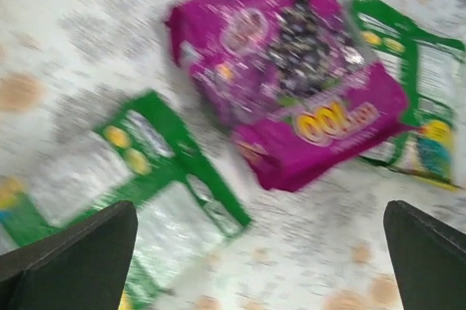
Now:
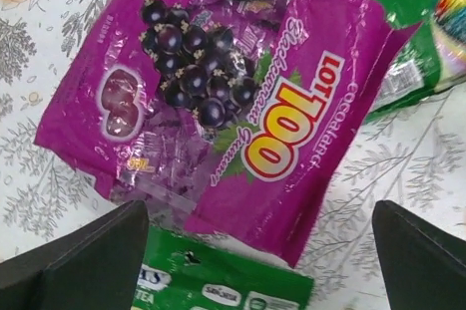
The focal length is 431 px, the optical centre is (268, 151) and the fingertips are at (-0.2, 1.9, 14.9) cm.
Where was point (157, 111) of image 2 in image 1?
[257, 53]
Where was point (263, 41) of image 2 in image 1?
[339, 70]
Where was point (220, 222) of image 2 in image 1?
[268, 141]
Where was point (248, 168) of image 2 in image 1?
[294, 126]
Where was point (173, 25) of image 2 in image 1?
[304, 20]
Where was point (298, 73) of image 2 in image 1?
[347, 101]
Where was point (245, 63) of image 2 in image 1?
[324, 73]
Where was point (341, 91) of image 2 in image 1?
[366, 128]
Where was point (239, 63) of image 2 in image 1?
[322, 70]
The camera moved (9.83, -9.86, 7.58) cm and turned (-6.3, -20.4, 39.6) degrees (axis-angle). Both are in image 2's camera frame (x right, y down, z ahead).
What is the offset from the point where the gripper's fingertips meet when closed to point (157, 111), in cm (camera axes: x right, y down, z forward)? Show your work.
Same point in image 1: (257, 53)
Lens distortion: small
Without the rotation = (257, 53) rotated by (6.3, 20.4, -39.6) degrees = (323, -20)
Disparity in x = 323 - 157 = 166 px
Pixels from centre = 323 - 268 = 55 px
Depth = (focal length * move right - pixels from centre * move ahead) / disparity = (431 * 9.83 - 55 * 7.58) / 166 = (4236.73 - 416.9) / 166 = 3819.83 / 166 = 23.0 cm
Right of the camera = (x - centre x) * depth / focal length = (157 - 268) * 23.0 / 431 = -5.9 cm
Down from the camera = (y - centre y) * depth / focal length = (111 - 151) * 23.0 / 431 = -2.1 cm
From the fingertips = (right, down, depth) - fingertips = (-5.9, -2.1, 23.0) - (-0.2, 1.9, 14.9) = (-5.7, -4.0, 8.1) cm
Would closing now pinch that exact spot? no
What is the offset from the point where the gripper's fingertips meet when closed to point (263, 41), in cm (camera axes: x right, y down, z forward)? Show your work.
Same point in image 1: (339, 70)
Lens distortion: small
Without the rotation = (339, 70) rotated by (6.3, 20.4, -39.6) degrees = (406, -74)
Disparity in x = 406 - 263 = 143 px
Pixels from centre = 406 - 268 = 138 px
Depth = (focal length * move right - pixels from centre * move ahead) / disparity = (431 * 9.83 - 138 * 7.58) / 143 = (4236.73 - 1046.04) / 143 = 3190.69 / 143 = 22.3 cm
Right of the camera = (x - centre x) * depth / focal length = (263 - 268) * 22.3 / 431 = -0.3 cm
Down from the camera = (y - centre y) * depth / focal length = (41 - 151) * 22.3 / 431 = -5.7 cm
From the fingertips = (right, down, depth) - fingertips = (-0.3, -5.7, 22.3) - (-0.2, 1.9, 14.9) = (-0.1, -7.6, 7.4) cm
Would closing now pinch that exact spot? no
